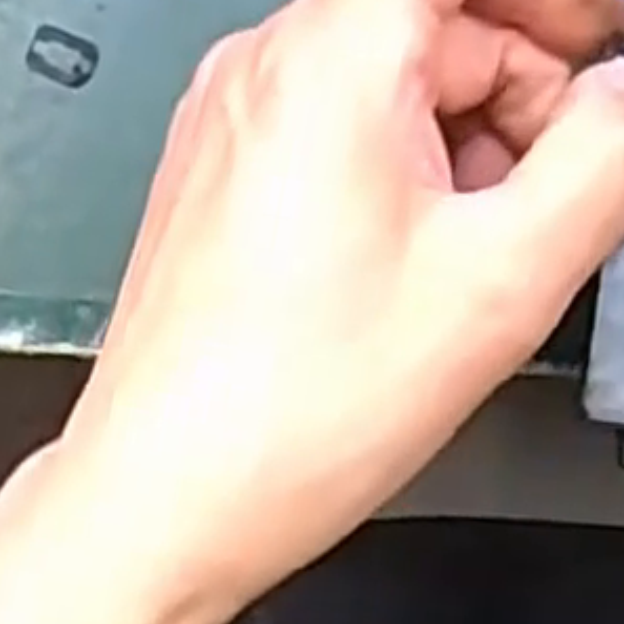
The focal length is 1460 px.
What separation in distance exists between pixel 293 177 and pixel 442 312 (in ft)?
0.101

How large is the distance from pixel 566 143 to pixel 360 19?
4.0 centimetres

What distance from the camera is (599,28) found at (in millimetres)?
257

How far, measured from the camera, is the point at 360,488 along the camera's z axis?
22.8 cm

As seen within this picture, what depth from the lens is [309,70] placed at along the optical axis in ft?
0.741

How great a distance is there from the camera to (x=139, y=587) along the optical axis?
0.229m

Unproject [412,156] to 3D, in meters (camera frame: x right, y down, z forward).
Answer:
(0.016, -0.025, 0.231)

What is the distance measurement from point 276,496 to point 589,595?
0.236 m

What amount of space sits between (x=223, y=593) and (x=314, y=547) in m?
0.016

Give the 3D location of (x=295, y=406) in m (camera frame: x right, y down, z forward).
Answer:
(-0.002, 0.014, 0.222)

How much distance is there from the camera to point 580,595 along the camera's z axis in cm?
43.4

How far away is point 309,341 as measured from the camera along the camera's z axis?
0.222 metres

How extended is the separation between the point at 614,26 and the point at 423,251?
0.063m

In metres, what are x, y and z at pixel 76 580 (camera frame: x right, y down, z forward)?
(-0.037, 0.042, 0.233)

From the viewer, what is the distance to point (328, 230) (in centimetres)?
22.3

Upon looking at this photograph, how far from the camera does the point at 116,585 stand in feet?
0.755

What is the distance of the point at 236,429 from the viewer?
22.5 cm
